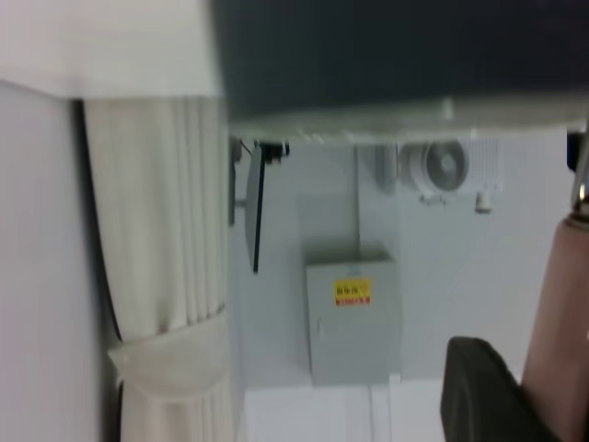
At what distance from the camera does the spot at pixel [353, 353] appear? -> 3.22 meters
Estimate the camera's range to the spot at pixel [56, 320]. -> 0.64 meters
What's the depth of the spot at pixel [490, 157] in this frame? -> 2.86 meters
